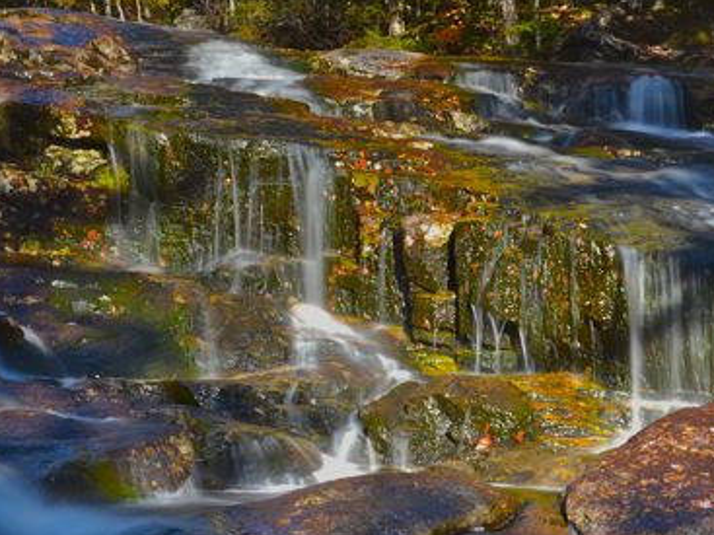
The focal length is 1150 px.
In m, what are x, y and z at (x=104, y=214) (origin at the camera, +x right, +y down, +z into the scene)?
(-2.60, -0.54, 11.62)

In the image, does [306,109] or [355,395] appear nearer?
[355,395]

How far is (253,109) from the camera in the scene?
1340 cm

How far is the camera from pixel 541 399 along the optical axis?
30.1 feet

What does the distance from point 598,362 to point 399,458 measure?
8.04 ft

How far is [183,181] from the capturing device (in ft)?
38.3

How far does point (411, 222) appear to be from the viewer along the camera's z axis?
431 inches

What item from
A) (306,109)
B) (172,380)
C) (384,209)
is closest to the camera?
(172,380)

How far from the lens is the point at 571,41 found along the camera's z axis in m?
20.9

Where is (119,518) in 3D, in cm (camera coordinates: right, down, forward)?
(-142, 152, 679)

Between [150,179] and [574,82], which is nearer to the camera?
[150,179]

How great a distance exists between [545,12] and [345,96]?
10.6m

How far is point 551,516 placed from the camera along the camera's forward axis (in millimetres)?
6558

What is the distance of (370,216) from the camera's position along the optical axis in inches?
439

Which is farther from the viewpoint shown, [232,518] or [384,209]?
[384,209]

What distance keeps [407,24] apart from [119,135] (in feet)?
45.3

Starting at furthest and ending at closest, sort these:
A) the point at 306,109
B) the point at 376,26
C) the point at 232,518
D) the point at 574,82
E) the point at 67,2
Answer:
the point at 67,2 > the point at 376,26 > the point at 574,82 > the point at 306,109 > the point at 232,518

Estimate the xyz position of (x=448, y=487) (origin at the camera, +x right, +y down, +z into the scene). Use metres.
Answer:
(0.48, 1.23, 6.67)

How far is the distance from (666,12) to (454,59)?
11154 millimetres

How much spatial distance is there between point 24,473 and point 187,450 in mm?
1132

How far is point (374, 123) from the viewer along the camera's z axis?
44.8 ft

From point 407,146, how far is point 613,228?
8.42 ft

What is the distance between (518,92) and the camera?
1631 cm
